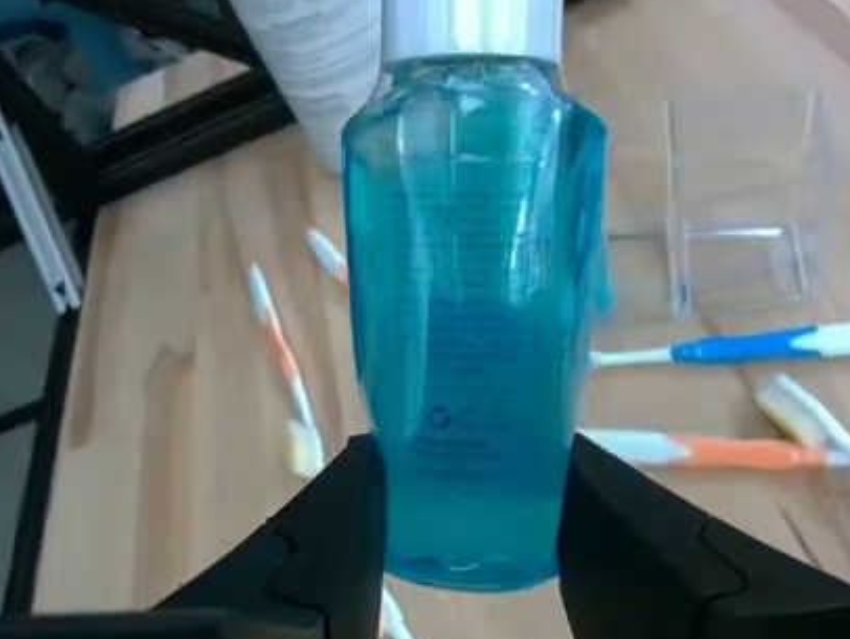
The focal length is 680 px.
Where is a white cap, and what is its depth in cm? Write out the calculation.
Location: (446, 17)
Endpoints: (384, 24), (560, 24)
Size in the image = 560 - 384 = 176 px
True size ≈ 2.2 cm
Depth = focal length × true size / size in the image = 680 × 2.2 / 176 = 8.5 cm
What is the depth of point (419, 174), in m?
0.084
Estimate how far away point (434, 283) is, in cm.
8.7
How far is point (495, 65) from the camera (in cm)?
8.3
